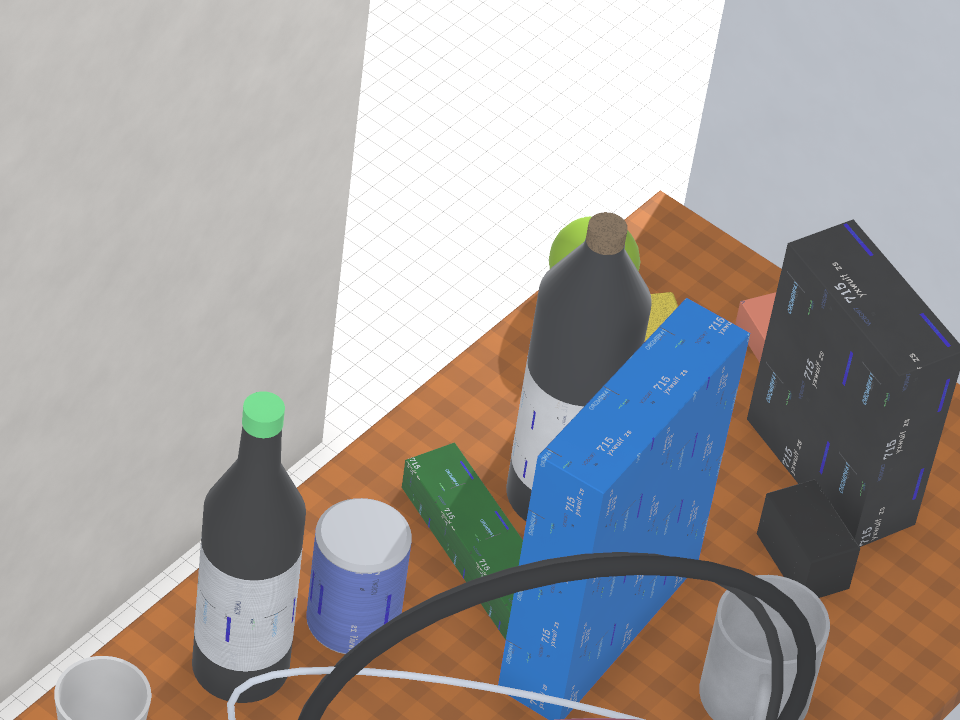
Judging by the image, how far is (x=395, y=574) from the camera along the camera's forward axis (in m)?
2.89

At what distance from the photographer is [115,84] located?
3194 millimetres

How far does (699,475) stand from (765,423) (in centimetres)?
22.9

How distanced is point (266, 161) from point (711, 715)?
0.81 m

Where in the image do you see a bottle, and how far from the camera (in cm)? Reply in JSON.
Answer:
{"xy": [249, 562], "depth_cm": 278.3}

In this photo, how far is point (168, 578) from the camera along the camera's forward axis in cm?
379.2

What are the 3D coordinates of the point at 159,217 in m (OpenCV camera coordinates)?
(-0.287, -0.128, 3.385)

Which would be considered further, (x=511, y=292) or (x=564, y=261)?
(x=511, y=292)

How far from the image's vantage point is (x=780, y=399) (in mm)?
3098

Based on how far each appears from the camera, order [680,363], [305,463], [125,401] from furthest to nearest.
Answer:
1. [305,463]
2. [125,401]
3. [680,363]

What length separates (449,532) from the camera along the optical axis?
9.876 feet

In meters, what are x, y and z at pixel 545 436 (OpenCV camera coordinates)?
(0.052, 0.060, 2.980)

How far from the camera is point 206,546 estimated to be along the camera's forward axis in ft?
9.19

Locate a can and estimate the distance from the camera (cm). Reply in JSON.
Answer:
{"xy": [357, 571], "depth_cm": 287.1}

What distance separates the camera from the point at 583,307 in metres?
2.88

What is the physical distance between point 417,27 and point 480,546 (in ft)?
4.88

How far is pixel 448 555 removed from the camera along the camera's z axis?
3027 millimetres

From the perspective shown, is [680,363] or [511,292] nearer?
[680,363]

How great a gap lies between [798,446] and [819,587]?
5.22 inches
